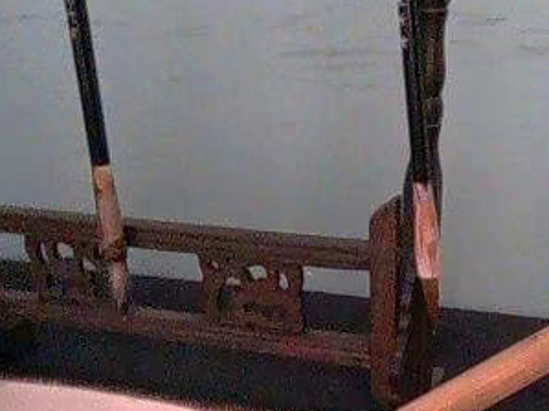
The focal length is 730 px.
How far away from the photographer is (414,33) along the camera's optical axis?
25.3 cm

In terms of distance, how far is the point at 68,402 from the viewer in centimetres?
39.1

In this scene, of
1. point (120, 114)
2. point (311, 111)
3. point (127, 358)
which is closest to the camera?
point (127, 358)

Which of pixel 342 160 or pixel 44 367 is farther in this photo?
pixel 342 160

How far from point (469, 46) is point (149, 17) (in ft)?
0.661

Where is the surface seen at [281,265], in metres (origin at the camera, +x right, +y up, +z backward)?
(0.004, -0.026, -0.316)

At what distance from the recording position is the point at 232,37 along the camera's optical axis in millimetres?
467

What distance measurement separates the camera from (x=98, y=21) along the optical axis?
500 mm

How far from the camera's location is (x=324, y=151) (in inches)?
18.39

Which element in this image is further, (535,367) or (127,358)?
(127,358)

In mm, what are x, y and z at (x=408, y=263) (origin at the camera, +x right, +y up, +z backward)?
(52, -23, -280)

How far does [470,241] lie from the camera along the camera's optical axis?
44.7 centimetres

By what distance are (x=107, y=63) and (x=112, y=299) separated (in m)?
0.213

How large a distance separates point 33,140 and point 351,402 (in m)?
0.314

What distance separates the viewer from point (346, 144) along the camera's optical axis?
46.0cm

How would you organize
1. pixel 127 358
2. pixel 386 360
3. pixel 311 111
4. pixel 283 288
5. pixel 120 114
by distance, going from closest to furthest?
pixel 386 360
pixel 283 288
pixel 127 358
pixel 311 111
pixel 120 114

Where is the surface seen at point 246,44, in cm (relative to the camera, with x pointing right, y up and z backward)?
(-1.5, 9.7, -46.5)

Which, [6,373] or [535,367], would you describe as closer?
[535,367]

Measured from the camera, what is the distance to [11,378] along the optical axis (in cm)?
41.8

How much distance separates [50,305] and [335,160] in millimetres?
191

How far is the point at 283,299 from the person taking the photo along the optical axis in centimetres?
32.1

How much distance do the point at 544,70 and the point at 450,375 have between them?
180mm

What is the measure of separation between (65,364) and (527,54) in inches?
12.36
